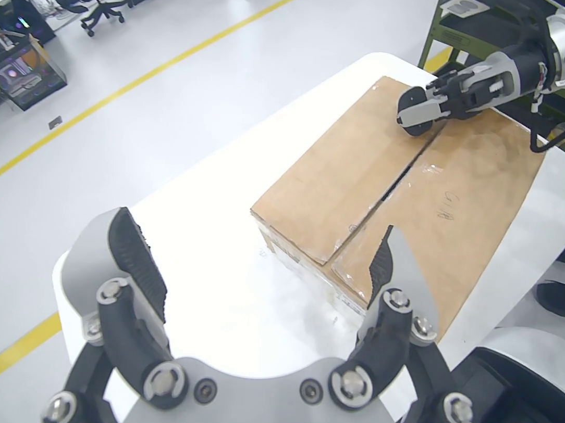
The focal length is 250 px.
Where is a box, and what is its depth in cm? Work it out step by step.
Position in the image: (454, 186)
Edges: (313, 145), (490, 257)
Size in pixels = √((490 − 313)² + (257 − 145)²) = 209 px
Physical size ≈ 24.2 cm
Distance = focal length × physical size ÷ size in pixels = 250 × 24.2 ÷ 209 = 28.9 cm
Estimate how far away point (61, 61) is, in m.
2.503
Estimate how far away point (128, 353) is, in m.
0.064
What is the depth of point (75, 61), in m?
2.437
